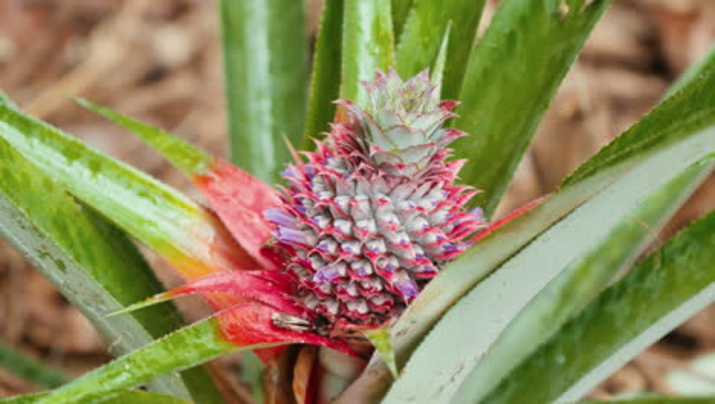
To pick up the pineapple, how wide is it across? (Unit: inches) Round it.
~3 inches

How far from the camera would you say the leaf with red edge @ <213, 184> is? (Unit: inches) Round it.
~21 inches

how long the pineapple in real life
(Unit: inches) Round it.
~4 inches

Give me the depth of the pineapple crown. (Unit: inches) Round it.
~18 inches

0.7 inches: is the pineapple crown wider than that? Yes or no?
yes

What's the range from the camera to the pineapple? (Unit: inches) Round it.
~19 inches

